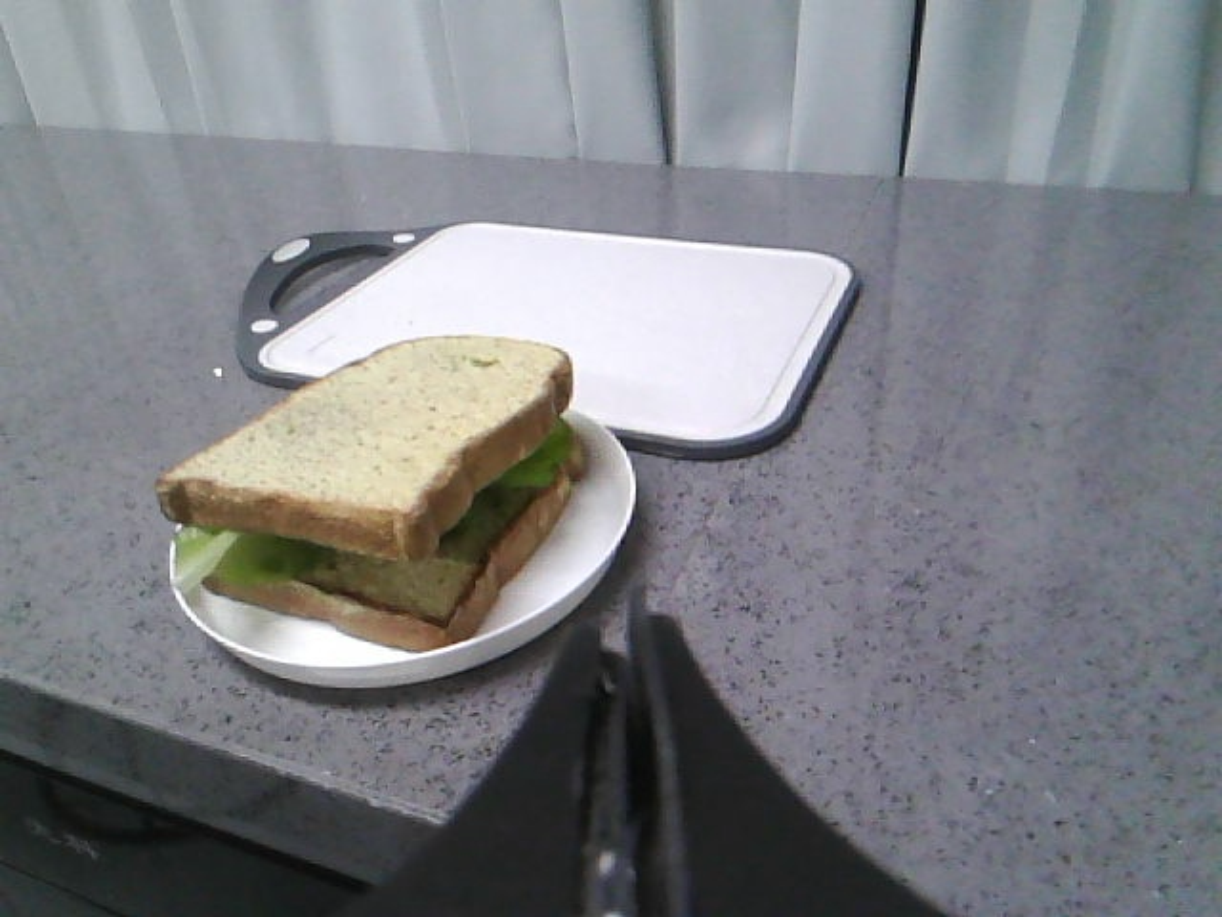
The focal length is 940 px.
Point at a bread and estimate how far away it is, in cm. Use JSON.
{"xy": [371, 459], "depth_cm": 32.3}
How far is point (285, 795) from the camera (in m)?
0.31
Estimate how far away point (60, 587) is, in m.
0.38
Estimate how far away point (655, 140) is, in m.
0.82
